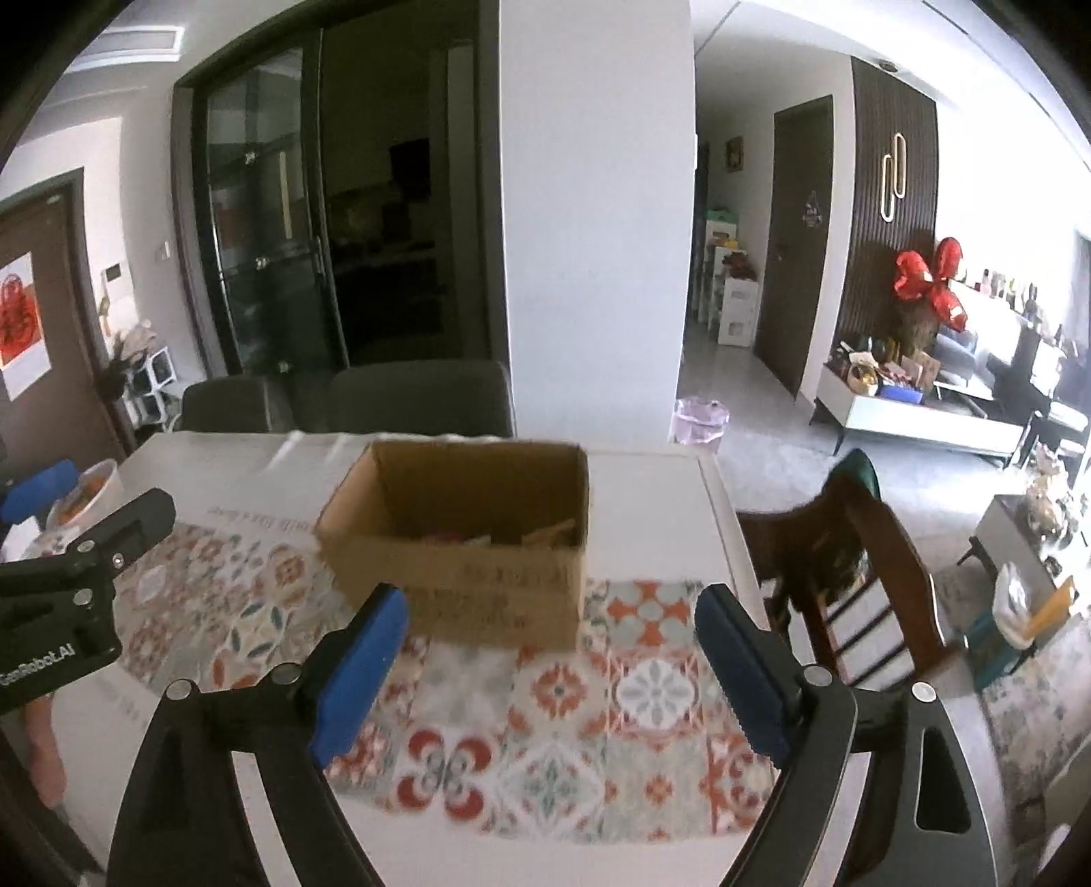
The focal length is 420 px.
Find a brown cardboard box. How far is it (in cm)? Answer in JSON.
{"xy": [505, 592], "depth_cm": 33.0}
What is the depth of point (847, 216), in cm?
153.6
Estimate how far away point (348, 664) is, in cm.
7.7
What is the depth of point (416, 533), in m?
0.500
